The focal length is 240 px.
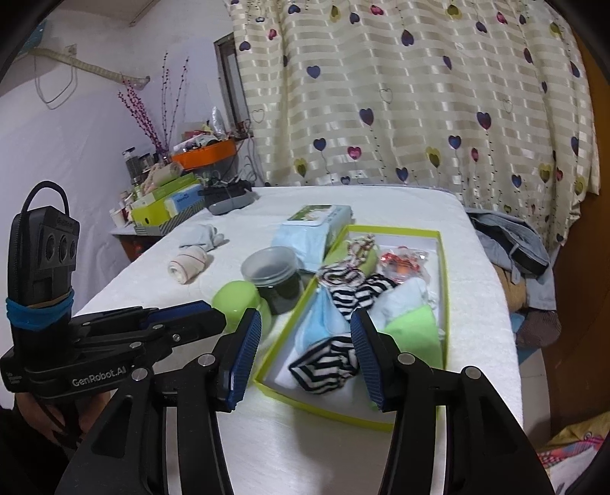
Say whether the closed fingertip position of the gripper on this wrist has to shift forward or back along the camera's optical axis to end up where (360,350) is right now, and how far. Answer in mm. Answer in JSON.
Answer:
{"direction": "back", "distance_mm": 31}

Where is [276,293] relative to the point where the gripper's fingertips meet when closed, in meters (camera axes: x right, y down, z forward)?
(-0.032, 0.007, 0.135)

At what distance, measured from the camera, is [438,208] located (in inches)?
17.66

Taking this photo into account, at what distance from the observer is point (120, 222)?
95.7cm

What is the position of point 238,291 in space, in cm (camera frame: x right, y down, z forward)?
(-6.9, 3.8, 24.2)

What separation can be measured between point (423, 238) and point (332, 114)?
0.591 m

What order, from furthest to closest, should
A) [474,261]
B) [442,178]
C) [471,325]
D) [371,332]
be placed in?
[442,178], [474,261], [471,325], [371,332]

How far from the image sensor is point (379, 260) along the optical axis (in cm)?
29.0

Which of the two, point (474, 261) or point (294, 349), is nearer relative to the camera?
point (294, 349)

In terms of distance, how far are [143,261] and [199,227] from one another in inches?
8.17

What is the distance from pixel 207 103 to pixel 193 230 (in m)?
0.828

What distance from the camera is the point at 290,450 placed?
0.465 feet

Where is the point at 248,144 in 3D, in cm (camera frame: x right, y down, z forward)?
(-24.4, -49.8, 94.6)

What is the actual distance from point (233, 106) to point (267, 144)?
15.54 inches

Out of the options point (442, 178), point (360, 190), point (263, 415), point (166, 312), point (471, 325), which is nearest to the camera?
point (166, 312)

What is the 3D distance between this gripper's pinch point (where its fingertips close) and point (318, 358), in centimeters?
7.4

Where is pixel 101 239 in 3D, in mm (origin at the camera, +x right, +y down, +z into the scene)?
(-1102, -88, 926)

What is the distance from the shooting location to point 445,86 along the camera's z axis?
0.478 m

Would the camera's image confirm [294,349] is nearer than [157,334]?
No

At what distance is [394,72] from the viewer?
527 millimetres

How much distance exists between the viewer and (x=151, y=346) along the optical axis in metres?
0.103

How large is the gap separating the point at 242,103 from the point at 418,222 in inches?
38.94

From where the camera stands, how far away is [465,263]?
0.288 metres

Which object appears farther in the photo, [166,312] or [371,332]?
[166,312]

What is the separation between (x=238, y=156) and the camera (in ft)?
3.263

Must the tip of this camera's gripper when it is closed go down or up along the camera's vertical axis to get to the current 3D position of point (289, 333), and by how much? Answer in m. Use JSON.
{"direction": "down", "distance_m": 0.042}

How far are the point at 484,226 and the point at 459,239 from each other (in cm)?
35.4
